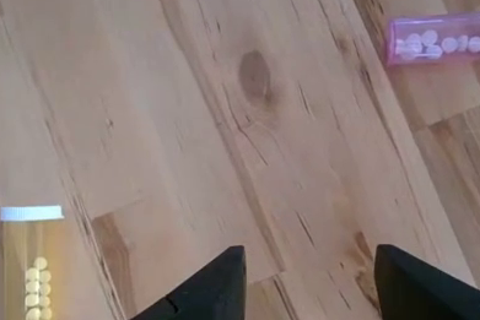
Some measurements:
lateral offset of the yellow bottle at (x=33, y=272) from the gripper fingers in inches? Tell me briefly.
5.5 inches to the left, more or less.
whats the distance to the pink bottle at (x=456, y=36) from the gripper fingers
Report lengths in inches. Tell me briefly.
approx 6.4 inches
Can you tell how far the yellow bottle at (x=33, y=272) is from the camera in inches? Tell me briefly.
Approximately 8.1 inches.
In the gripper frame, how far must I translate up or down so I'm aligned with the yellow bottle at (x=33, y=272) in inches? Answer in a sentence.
Nudge it 2.2 inches down.
